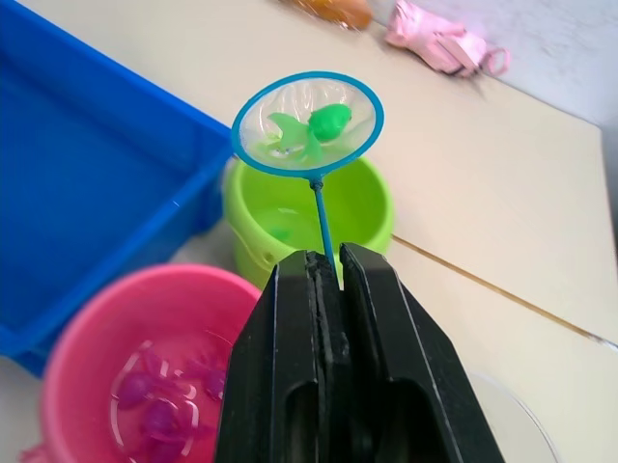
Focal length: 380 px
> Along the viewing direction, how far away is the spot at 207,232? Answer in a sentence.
I'd say 29.0 centimeters.
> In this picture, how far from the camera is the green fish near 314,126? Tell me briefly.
Approximately 18.3 centimeters.
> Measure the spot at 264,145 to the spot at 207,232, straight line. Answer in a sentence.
That's roughly 12.8 centimeters.
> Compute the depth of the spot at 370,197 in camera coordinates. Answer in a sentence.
The depth is 27.7 centimeters.
